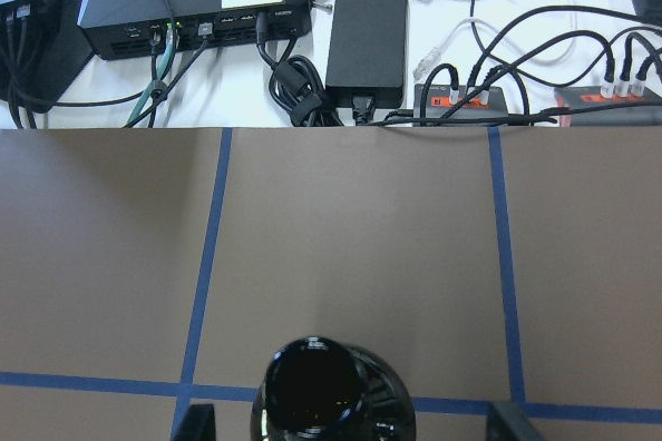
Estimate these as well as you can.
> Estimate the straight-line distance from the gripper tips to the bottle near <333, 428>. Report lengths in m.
~0.032 m
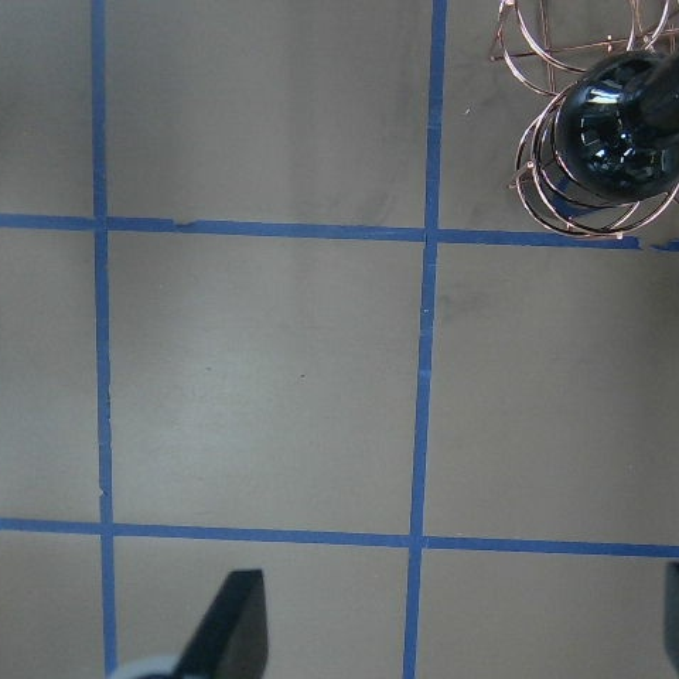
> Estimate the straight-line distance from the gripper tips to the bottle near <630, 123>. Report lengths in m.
~0.221 m
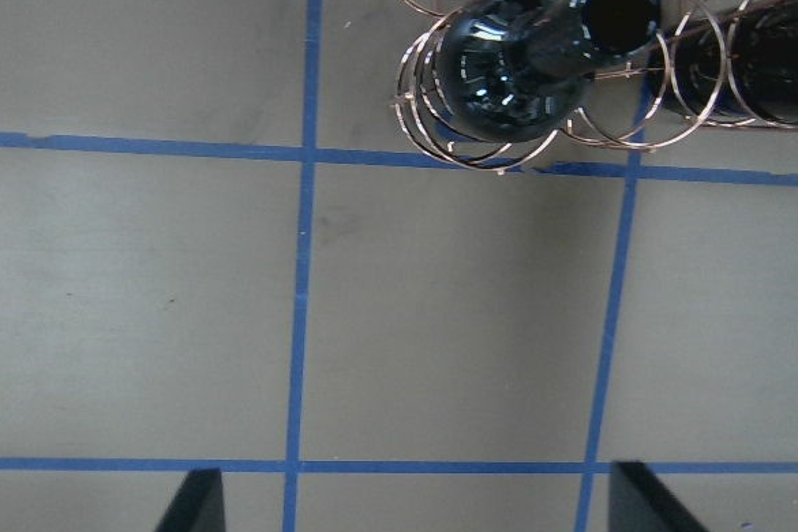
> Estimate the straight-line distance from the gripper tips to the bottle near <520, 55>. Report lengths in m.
~0.172 m
